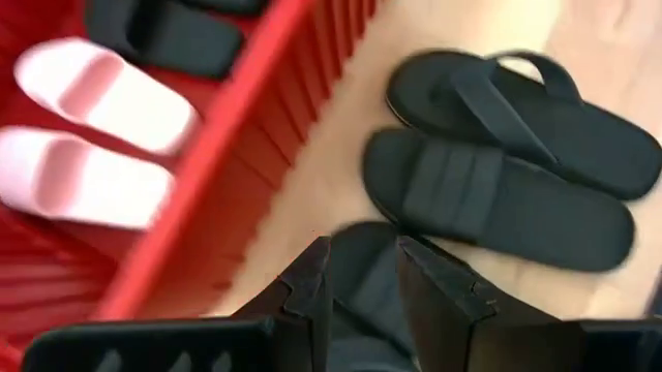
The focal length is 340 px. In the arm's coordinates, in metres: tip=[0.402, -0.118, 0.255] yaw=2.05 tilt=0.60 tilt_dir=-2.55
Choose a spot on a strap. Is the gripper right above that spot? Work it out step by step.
Strap: pixel (453, 185)
Spot straight below the gripper: (363, 264)
Offset right in the image: about 0.085 m
Offset up in the image: about 0.071 m
Image right, in the arm's axes = (cos(yaw), sin(yaw)) = (cos(2.05), sin(2.05)) = (-0.461, 0.887)
Image up, in the arm's axes = (-sin(yaw), cos(yaw)) = (-0.887, -0.461)
Move = offset right * image right + offset up * image up = 0.085 * (-0.461, 0.887) + 0.071 * (-0.887, -0.461) = (-0.102, 0.043) m
New position = tip + move = (0.402, -0.118) + (-0.102, 0.043) = (0.300, -0.075) m
Length of the move = sqrt((-0.102)^2 + 0.043^2) = 0.111 m
Lined up (within 0.02 m)? 0.111 >= 0.02, so no
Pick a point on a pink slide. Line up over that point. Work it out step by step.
Pink slide: pixel (72, 73)
Spot straight below the gripper: (363, 264)
Offset right in the image: about -0.328 m
Offset up in the image: about 0.214 m
Image right, in the arm's axes = (cos(yaw), sin(yaw)) = (cos(2.05), sin(2.05)) = (-0.461, 0.887)
Image up, in the arm's axes = (-sin(yaw), cos(yaw)) = (-0.887, -0.461)
Move = offset right * image right + offset up * image up = -0.328 * (-0.461, 0.887) + 0.214 * (-0.887, -0.461) = (-0.039, -0.390) m
New position = tip + move = (0.402, -0.118) + (-0.039, -0.390) = (0.363, -0.508) m
Length of the move = sqrt((-0.039)^2 + (-0.390)^2) = 0.392 m
Lined up before the move (within 0.02 m)? 0.392 >= 0.02, so no
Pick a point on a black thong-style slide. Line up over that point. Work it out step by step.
Black thong-style slide: pixel (167, 35)
Spot straight below the gripper: (363, 264)
Offset right in the image: about -0.241 m
Offset up in the image: about 0.283 m
Image right, in the arm's axes = (cos(yaw), sin(yaw)) = (cos(2.05), sin(2.05)) = (-0.461, 0.887)
Image up, in the arm's axes = (-sin(yaw), cos(yaw)) = (-0.887, -0.461)
Move = offset right * image right + offset up * image up = -0.241 * (-0.461, 0.887) + 0.283 * (-0.887, -0.461) = (-0.140, -0.344) m
New position = tip + move = (0.402, -0.118) + (-0.140, -0.344) = (0.262, -0.462) m
Length of the move = sqrt((-0.140)^2 + (-0.344)^2) = 0.371 m
Lined up before the move (within 0.02 m)? 0.371 >= 0.02, so no
